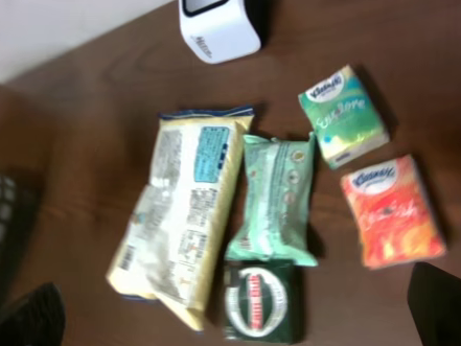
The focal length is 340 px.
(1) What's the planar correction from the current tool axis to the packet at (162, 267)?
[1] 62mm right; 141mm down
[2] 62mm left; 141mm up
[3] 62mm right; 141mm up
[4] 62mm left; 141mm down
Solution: 4
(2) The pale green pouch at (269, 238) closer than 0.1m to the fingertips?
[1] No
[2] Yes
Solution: 1
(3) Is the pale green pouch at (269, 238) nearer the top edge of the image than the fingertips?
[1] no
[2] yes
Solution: 2
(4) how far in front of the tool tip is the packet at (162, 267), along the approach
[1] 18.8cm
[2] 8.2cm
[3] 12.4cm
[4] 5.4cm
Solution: 1
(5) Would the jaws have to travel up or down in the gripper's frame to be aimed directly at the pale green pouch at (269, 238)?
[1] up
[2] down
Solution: 2
